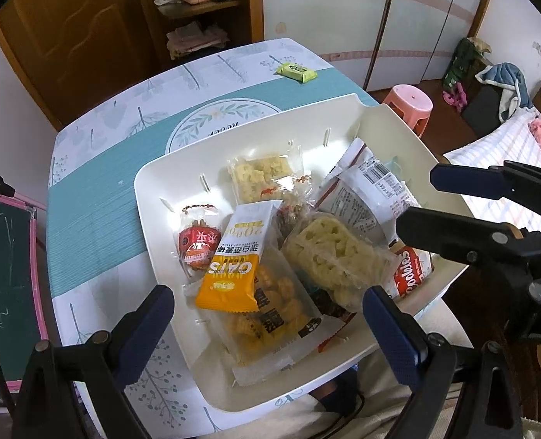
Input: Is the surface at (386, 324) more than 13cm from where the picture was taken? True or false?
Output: False.
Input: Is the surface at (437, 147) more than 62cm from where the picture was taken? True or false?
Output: True.
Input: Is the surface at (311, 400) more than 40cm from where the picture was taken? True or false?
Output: False.
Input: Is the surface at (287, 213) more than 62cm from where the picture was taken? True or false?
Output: False.
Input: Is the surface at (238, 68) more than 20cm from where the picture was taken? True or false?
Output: True.
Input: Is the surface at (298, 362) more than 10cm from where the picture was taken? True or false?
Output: True.
